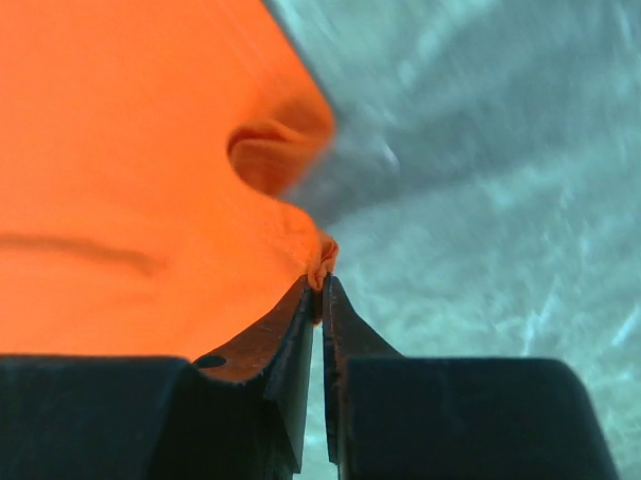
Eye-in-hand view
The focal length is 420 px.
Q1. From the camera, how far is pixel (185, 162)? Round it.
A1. about 7 in

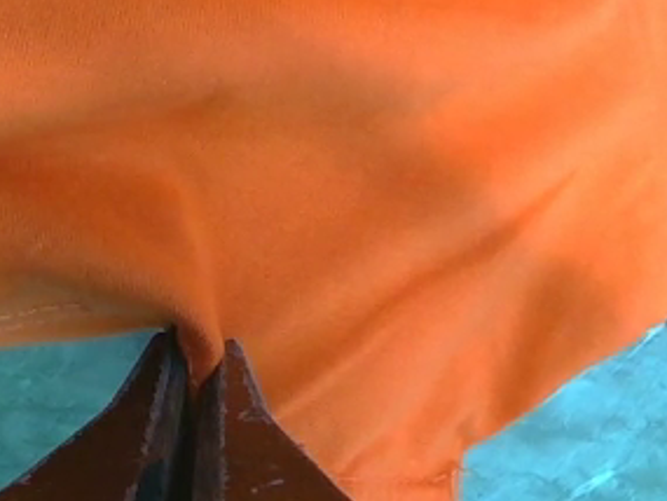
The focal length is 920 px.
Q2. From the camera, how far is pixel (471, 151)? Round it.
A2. about 7 in

